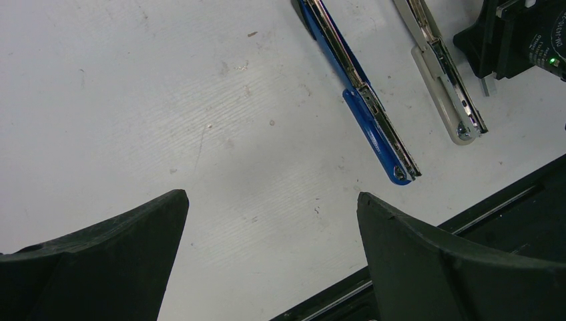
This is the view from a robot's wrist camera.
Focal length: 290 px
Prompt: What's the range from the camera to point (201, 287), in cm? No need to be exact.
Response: 38 cm.

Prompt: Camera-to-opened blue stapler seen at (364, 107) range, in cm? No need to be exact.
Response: 36 cm.

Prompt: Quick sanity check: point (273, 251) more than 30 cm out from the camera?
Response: Yep.

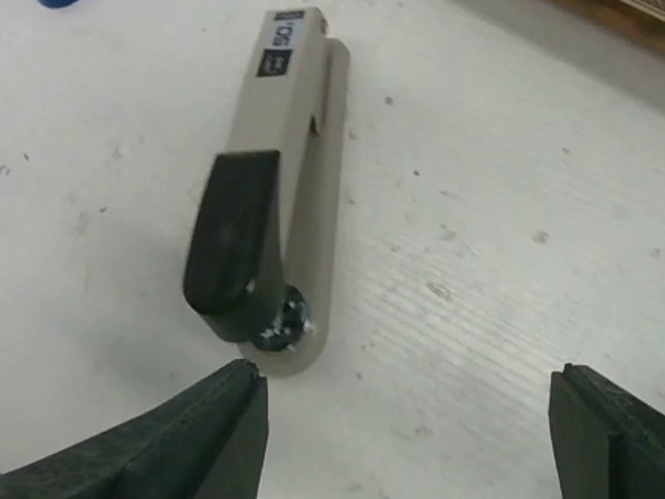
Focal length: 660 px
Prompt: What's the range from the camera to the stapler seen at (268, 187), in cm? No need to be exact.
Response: 24 cm.

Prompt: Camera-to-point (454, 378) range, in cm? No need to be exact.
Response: 24 cm.

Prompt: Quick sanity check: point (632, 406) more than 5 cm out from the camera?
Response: Yep.

